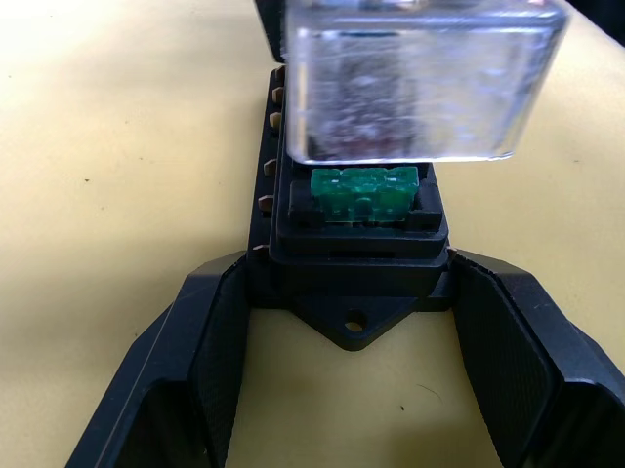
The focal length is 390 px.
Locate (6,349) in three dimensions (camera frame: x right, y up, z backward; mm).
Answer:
(-72, -27, -88)

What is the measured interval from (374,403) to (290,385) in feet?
0.064

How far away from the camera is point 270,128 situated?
11.0 cm

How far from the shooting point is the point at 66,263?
103 millimetres

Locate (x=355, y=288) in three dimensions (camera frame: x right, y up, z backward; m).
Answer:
(0.010, -0.012, -0.085)

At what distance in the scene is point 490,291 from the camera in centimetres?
7.3

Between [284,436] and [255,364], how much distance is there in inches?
0.68

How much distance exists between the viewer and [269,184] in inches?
4.00

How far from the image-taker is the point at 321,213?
0.078m

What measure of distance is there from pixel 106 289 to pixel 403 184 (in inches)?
3.10

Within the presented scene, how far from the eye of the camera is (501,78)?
0.065 metres

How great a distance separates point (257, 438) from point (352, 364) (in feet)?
0.089

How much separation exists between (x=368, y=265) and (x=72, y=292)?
7.6 cm

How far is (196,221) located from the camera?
11.2 centimetres

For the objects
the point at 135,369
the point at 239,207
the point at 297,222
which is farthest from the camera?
the point at 239,207

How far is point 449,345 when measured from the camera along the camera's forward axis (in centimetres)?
9.3

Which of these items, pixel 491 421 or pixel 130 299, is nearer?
pixel 491 421

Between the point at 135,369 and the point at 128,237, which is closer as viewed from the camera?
the point at 135,369

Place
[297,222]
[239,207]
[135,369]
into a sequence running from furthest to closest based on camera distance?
[239,207]
[297,222]
[135,369]

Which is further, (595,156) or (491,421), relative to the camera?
(595,156)

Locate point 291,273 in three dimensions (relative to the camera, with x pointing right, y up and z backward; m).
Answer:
(-0.004, -0.009, -0.081)

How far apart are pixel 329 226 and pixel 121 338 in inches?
2.23

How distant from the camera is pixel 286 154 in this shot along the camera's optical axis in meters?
0.096
